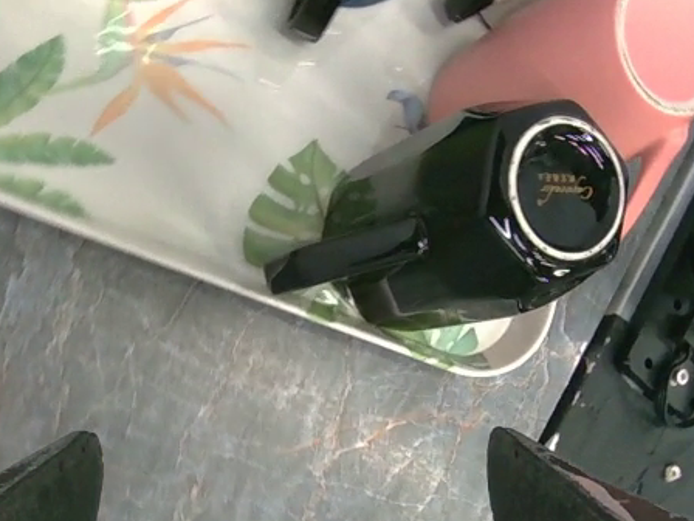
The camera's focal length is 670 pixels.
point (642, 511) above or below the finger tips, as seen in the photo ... below
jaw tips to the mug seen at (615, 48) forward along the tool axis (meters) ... 0.157
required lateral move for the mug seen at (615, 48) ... right
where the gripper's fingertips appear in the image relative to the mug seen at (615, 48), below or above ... below
